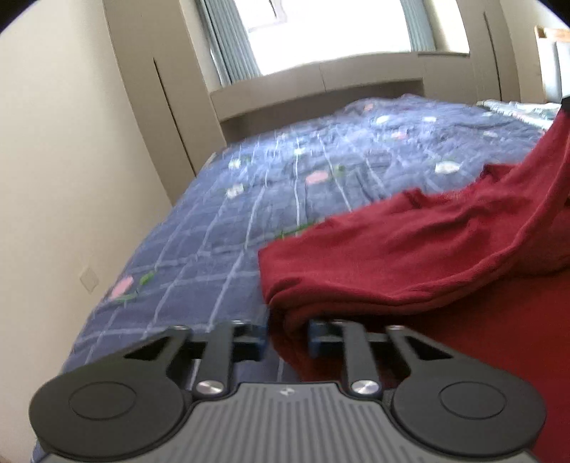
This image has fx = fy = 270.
Is pixel (x=367, y=125) more than 200 cm from where the picture was taken? (yes/no)
=> no
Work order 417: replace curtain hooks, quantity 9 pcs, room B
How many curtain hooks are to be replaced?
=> The work order says 9 pcs are to be replaced.
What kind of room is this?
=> It looks like a bedroom.
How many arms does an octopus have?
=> An octopus has eight arms.
Measure how far the blue checked quilt at (x=249, y=221) and pixel (x=358, y=76) are from each other. Round it.
=> about 149 cm
Does pixel (x=358, y=76) fall at a range of less than 84 cm from the camera? (yes/no)
=> no
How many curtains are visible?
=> Two curtains are visible, one on each side of the window.
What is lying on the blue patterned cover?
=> A red piece of fabric that looks like clothing is lying on it.
Between pixel (x=318, y=33) and the blue checked quilt at (x=249, y=221), what's closest to the camera?
=> the blue checked quilt at (x=249, y=221)
